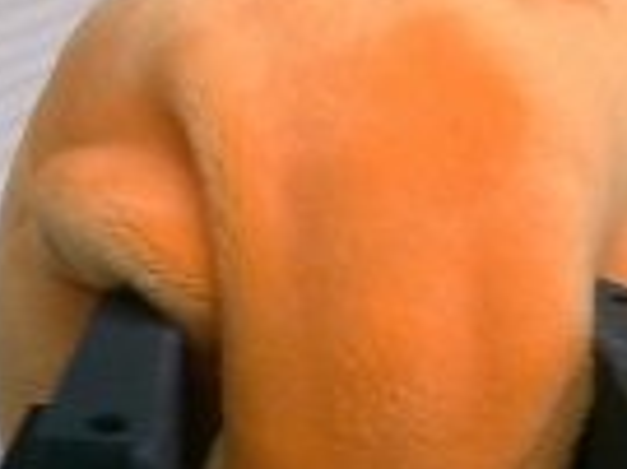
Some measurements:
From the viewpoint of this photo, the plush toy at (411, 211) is 0.086 m away.
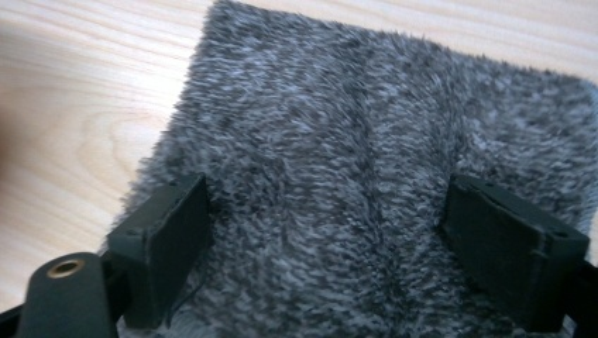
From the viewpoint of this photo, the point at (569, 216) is 0.093 m away.
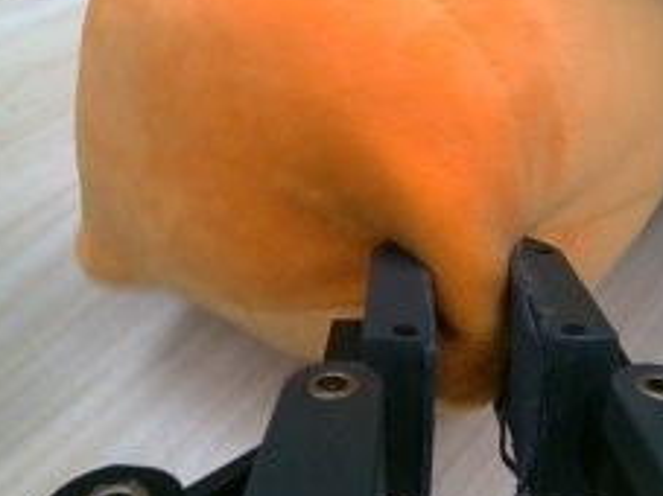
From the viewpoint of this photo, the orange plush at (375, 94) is 0.075 m away.
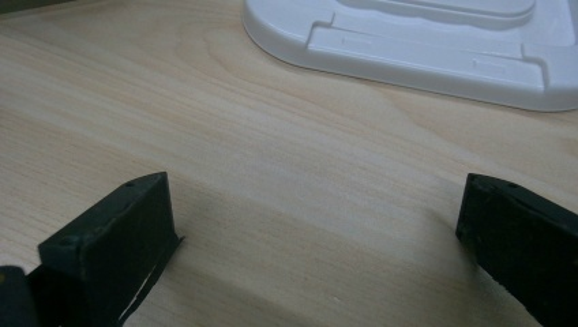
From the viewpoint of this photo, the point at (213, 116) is 0.119 m away.
